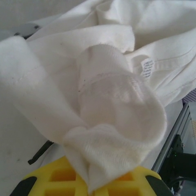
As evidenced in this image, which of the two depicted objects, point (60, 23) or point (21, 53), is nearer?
point (21, 53)

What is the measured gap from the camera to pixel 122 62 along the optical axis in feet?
0.257

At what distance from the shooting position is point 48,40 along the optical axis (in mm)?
104

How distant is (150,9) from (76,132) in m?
0.126

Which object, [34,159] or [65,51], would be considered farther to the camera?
[34,159]

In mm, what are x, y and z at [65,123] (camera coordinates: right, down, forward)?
(-15, 12, 74)

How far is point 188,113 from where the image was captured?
662 mm

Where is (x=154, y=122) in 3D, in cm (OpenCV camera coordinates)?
(2.2, 1.0, 6.4)

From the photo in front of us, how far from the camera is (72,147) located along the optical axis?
0.063 meters

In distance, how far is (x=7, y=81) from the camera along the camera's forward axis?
0.073 meters

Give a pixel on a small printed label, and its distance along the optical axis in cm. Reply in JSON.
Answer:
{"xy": [146, 68], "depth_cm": 13.5}

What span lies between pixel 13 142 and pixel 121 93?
12.4cm

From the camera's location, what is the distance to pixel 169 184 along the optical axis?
17.14 inches

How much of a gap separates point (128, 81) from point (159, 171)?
1.317 ft

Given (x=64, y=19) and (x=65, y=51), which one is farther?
(x=64, y=19)

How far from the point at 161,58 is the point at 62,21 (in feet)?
0.284

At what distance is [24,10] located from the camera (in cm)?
16.5

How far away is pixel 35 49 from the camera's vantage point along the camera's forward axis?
0.338 ft
